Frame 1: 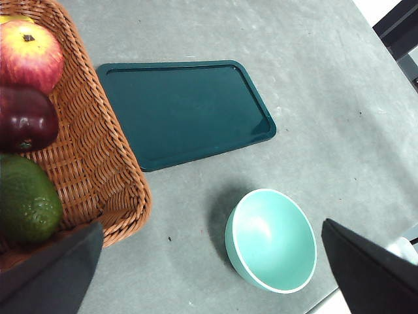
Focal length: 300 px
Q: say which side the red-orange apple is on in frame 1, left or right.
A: Left
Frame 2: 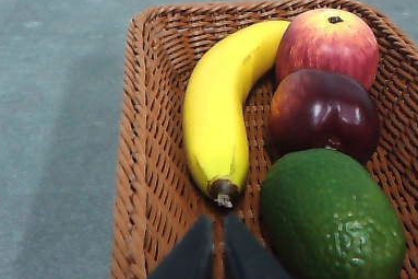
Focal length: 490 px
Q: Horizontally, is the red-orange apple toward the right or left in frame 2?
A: Right
